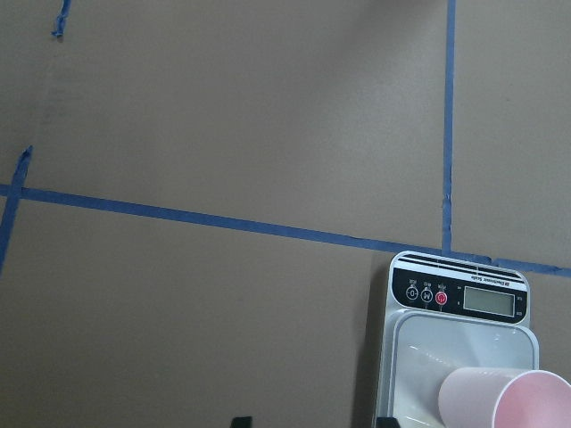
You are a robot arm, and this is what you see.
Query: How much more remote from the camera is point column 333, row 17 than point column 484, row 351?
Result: Taking point column 484, row 351 as the reference, point column 333, row 17 is farther away by 3in.
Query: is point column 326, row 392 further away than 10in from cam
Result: yes
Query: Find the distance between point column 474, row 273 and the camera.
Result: Along the camera's viewing axis, point column 474, row 273 is 16in out.
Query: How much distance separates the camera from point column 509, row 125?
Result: Measured from the camera, point column 509, row 125 is 18in away.
